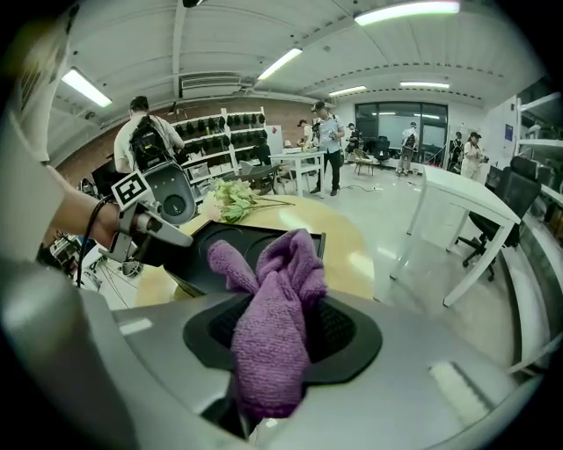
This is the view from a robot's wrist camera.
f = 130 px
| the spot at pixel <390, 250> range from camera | 43.5 in. |
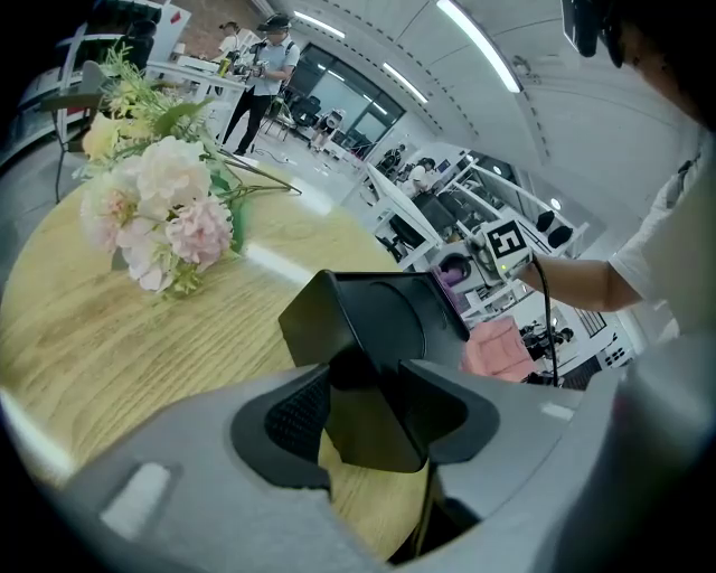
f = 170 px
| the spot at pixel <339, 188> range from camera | 113.1 in. |
